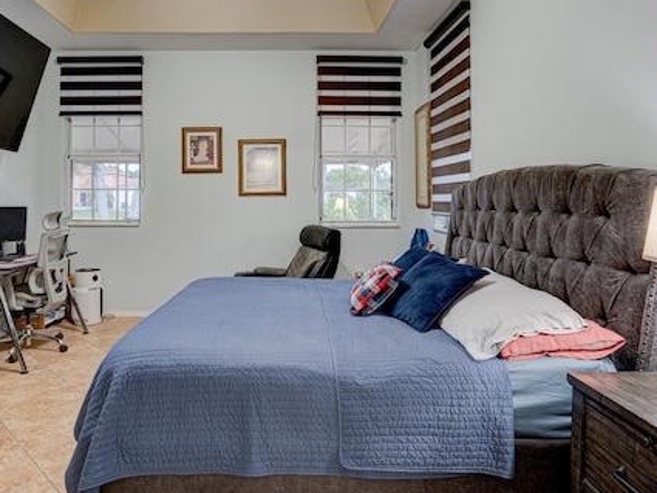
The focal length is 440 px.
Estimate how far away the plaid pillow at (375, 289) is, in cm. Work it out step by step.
Edge pixels: (395, 265), (352, 314)
Actual size ≈ 30.7 cm
Size in the image = √((395 − 352)² + (314 − 265)²) = 65 px
Depth = focal length × actual size ÷ size in the image = 440 × 30.7 ÷ 65 = 207.8 cm
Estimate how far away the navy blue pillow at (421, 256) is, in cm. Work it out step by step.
Edge pixels: (393, 264), (453, 258)
Actual size ≈ 32.2 cm
Size in the image = √((453 − 393)² + (264 − 258)²) = 60 px
Depth = focal length × actual size ÷ size in the image = 440 × 32.2 ÷ 60 = 236.1 cm
